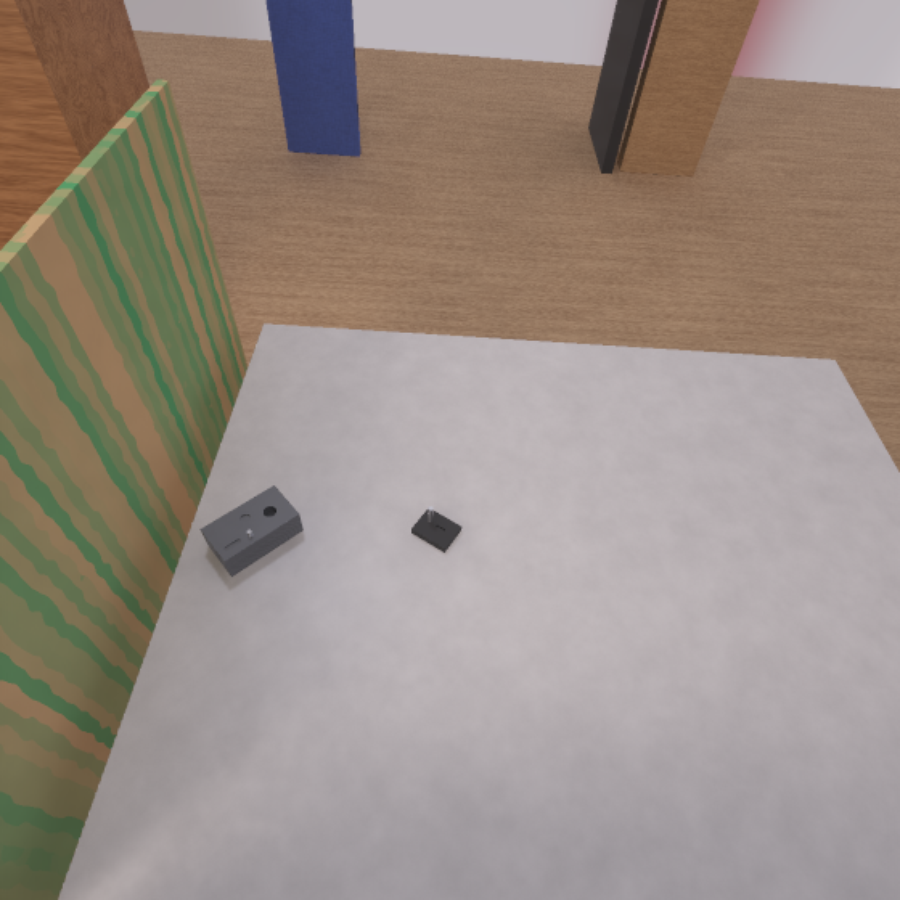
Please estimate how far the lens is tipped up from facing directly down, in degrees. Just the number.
39

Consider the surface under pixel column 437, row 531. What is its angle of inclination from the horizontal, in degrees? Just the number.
0

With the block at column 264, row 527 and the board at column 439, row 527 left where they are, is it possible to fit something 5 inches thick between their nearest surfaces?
yes

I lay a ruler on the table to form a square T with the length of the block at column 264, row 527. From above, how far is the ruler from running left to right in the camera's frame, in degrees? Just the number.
44

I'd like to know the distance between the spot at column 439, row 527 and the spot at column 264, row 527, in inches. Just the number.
12

